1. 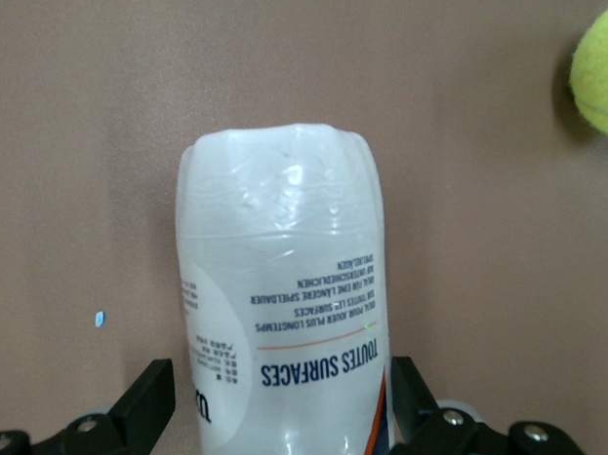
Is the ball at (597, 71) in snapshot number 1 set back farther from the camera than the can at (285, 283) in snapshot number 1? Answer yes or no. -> yes
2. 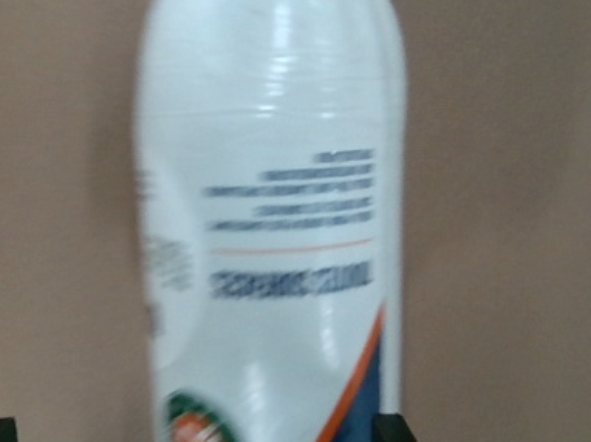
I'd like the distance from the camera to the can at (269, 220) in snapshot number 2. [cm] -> 14.3
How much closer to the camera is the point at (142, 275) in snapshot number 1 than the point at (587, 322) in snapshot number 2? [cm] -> 5.3
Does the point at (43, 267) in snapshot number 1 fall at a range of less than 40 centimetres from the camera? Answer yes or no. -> yes
